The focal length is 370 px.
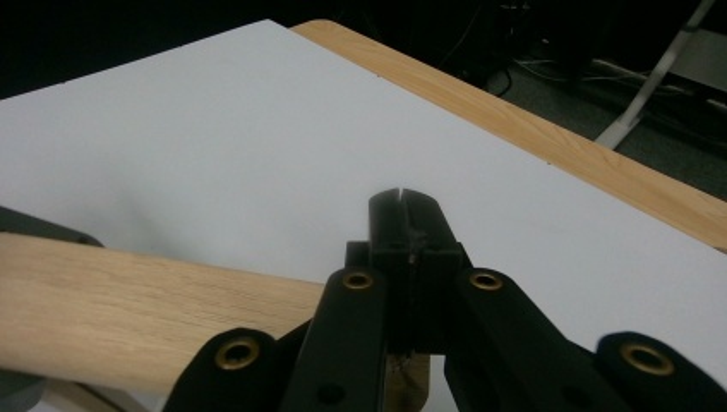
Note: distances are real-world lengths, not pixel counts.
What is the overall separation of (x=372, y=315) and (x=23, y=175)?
0.34 meters

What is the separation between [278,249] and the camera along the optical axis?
24.8 cm

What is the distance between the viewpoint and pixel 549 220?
0.910 ft

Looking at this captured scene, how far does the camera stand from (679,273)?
0.823 feet

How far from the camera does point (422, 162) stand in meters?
0.32

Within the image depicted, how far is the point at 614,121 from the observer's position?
4.896 feet

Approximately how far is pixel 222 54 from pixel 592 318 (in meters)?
0.44

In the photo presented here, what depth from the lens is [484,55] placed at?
152.5 centimetres

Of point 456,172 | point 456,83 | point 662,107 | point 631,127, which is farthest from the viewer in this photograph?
point 662,107

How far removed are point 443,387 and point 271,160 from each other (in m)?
0.21

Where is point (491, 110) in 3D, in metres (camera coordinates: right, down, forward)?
(0.142, -0.105, 0.411)

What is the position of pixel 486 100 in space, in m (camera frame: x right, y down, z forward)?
(0.141, -0.120, 0.425)

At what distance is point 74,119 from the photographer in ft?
1.09

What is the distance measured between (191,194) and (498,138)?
26.7 centimetres

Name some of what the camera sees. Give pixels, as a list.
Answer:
- plank (129, 301)

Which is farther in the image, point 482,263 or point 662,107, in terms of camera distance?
point 662,107

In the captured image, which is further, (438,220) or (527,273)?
(527,273)

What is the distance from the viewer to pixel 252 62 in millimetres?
416
